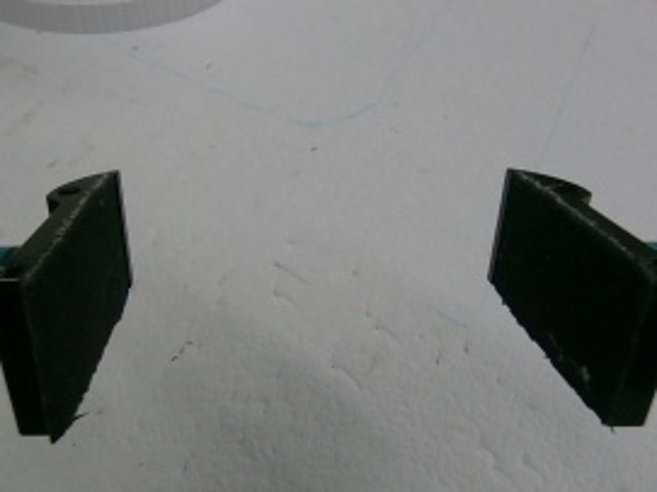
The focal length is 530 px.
Operator: i need the depth for the point at (306, 401)
Robot: 15.0 cm.
Operator: What's the 3D distance the point at (238, 190) to the point at (566, 427)?
Robot: 12.7 cm.
Operator: Depth estimate for the point at (401, 166), please.
Robot: 20.8 cm.
Operator: What's the camera depth reading for the point at (173, 340)?
Robot: 15.5 cm.
Operator: Which lies at a shorter distance from the camera: the point at (600, 333) or the point at (318, 345)?
Robot: The point at (600, 333).
Operator: Quick sanity check: the point at (566, 427) more than 10 cm out from the camera?
Robot: Yes.
